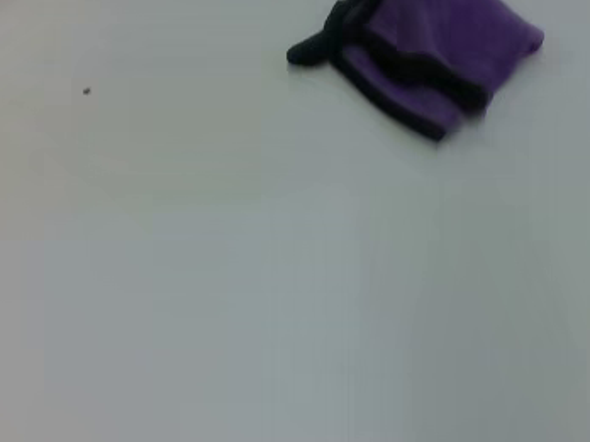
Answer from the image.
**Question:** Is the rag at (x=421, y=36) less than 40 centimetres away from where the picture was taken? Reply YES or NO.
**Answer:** NO

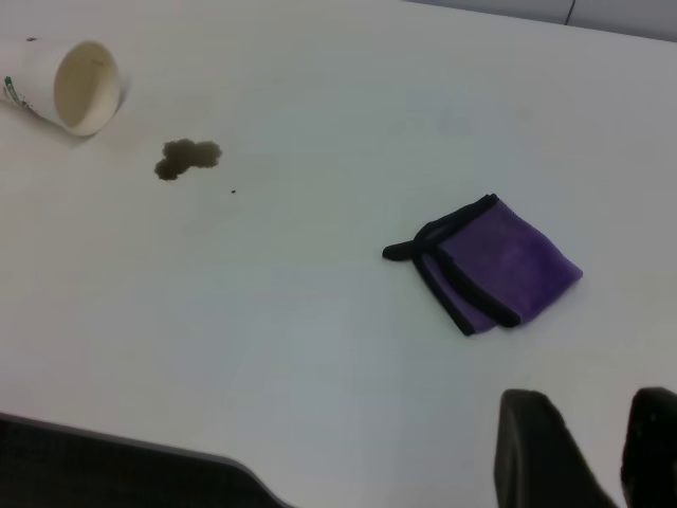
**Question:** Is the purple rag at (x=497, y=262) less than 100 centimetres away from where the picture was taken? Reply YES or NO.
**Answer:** YES

